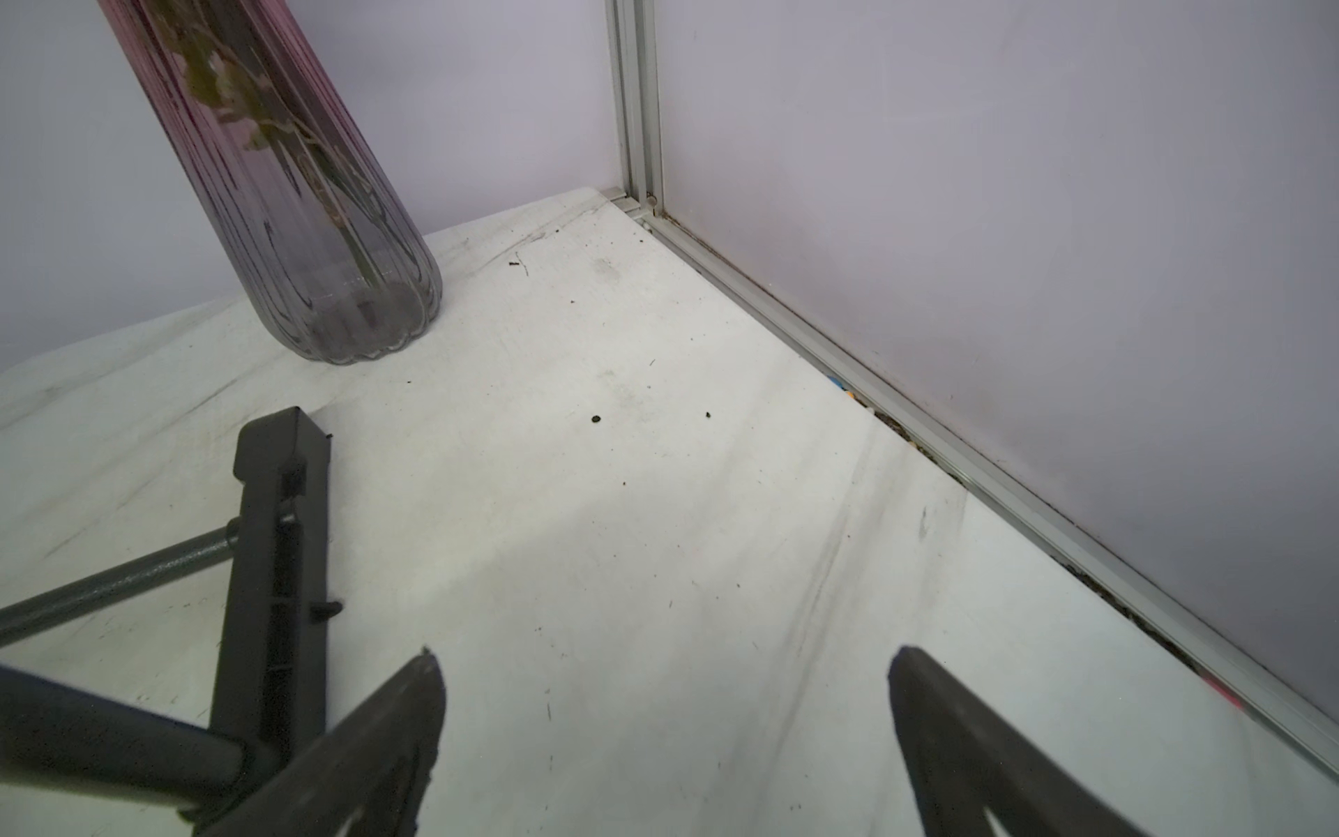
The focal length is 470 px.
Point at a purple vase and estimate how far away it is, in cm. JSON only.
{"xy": [323, 242], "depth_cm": 25.3}
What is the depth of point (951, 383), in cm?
28.1
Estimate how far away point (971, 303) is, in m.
0.253
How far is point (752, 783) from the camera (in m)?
0.153
